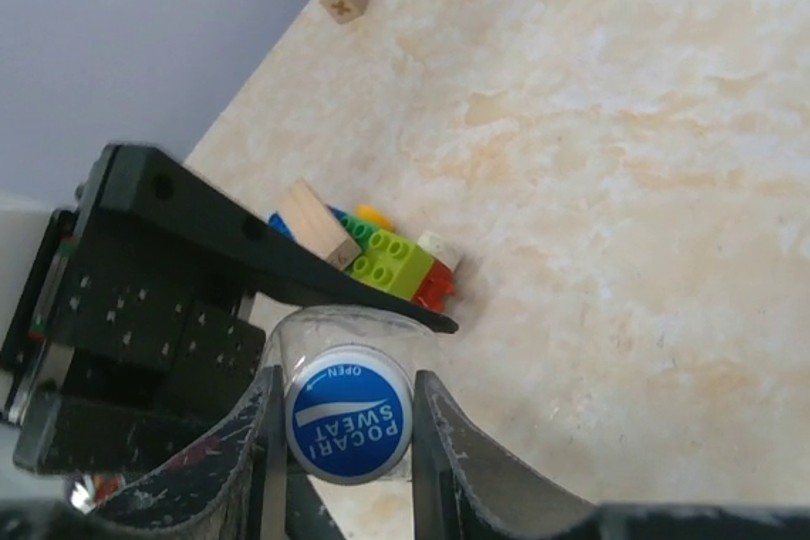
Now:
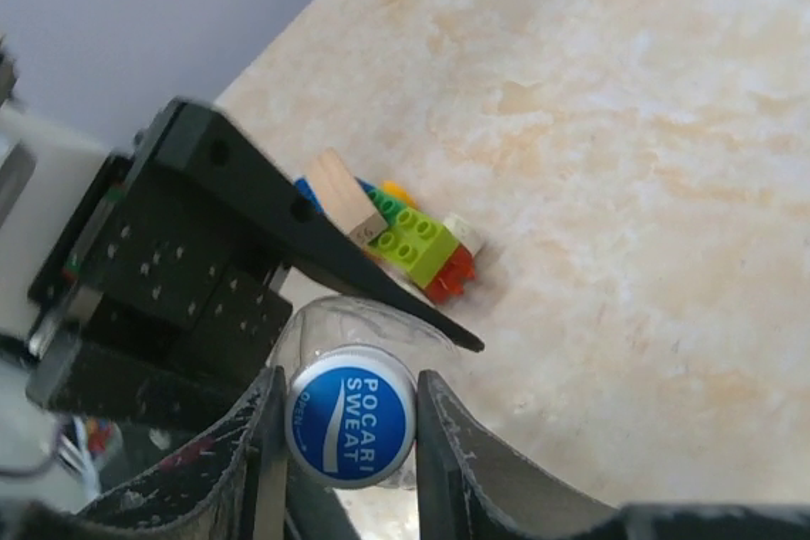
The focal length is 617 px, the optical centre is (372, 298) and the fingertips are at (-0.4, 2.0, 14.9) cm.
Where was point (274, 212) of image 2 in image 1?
[227, 235]
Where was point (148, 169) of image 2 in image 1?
[94, 217]
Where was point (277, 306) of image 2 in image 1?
[250, 334]
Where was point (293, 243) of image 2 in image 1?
[250, 262]
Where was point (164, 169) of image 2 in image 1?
[110, 213]
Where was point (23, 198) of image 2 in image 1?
out of view
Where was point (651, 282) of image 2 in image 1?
[630, 277]
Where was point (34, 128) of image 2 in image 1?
out of view
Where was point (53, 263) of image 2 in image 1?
[17, 329]
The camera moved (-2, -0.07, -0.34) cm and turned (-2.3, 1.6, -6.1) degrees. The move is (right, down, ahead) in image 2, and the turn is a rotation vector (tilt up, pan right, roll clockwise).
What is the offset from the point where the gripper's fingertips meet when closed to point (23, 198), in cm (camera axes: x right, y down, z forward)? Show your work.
In image 1: out of view, so can't triangulate
Depth by eye: about 16.0 cm
Right of the camera = (x - centre x) * depth / focal length = (23 - 372) * 16.0 / 617 = -9.1 cm
Down from the camera = (y - centre y) * depth / focal length = (198 - 298) * 16.0 / 617 = -2.6 cm
From the fingertips = (right, down, depth) - fingertips = (-9.1, -2.6, 16.0) - (-0.4, 2.0, 14.9) = (-8.7, -4.6, 1.1) cm
Would closing now pinch that exact spot? no
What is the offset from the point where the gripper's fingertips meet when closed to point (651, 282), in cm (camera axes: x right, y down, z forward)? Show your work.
In image 1: (630, 277)
Lens distortion: small
Without the rotation = (630, 277) rotated by (2.3, -1.6, 6.1) degrees = (612, 279)
Shift in x = 612 - 651 = -39 px
Pixels from centre = 612 - 372 = 240 px
Depth = (focal length * move right - pixels from centre * move ahead) / shift = (617 * (-2) - 240 * (-0.34)) / (-39) = (-1234 - (-81.6)) / (-39) = -1152.4 / (-39) = 29.5 cm
Right of the camera = (x - centre x) * depth / focal length = (651 - 372) * 29.5 / 617 = 13.3 cm
Down from the camera = (y - centre y) * depth / focal length = (282 - 298) * 29.5 / 617 = -0.8 cm
From the fingertips = (right, down, depth) - fingertips = (13.3, -0.8, 29.5) - (-0.4, 2.0, 14.9) = (13.7, -2.8, 14.6) cm
Would closing now pinch that exact spot? no
